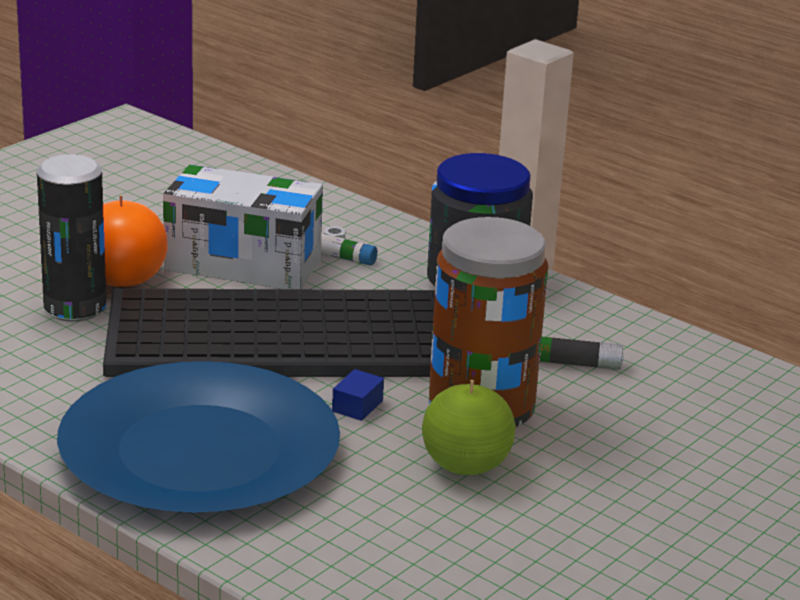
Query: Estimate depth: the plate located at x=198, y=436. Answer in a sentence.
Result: The depth is 1.39 meters.
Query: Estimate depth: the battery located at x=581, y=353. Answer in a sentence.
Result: The depth is 1.51 meters.
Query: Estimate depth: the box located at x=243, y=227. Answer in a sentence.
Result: The depth is 1.60 meters.
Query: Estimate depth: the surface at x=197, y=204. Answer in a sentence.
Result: The depth is 1.60 meters.
